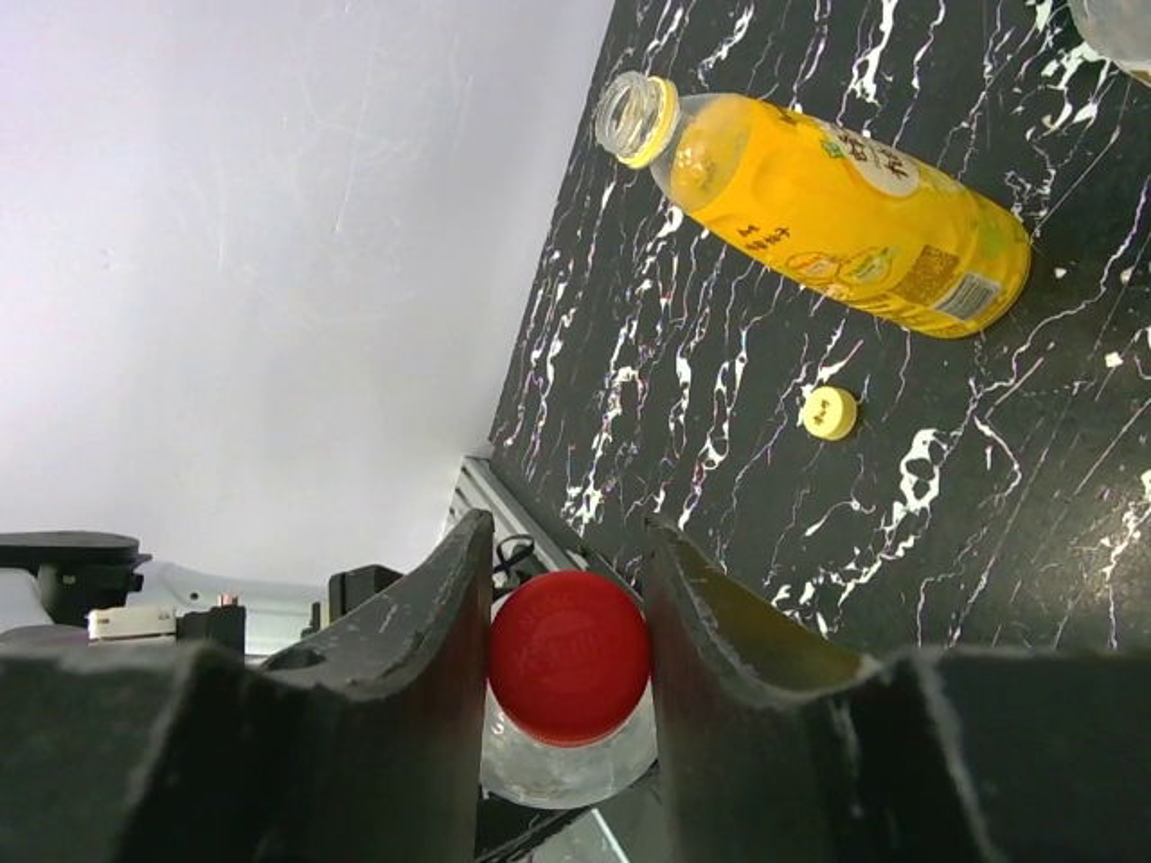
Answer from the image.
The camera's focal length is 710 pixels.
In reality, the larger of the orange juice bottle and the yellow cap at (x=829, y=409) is the orange juice bottle.
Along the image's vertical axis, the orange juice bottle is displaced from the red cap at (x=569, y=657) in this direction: up.
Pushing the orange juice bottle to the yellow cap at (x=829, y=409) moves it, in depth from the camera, farther
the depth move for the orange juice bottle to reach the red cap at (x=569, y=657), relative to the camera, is closer
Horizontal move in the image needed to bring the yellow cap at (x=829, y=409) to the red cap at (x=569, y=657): left.
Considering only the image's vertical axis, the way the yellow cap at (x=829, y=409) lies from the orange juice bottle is down.
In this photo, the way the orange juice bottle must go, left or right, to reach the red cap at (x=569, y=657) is left.
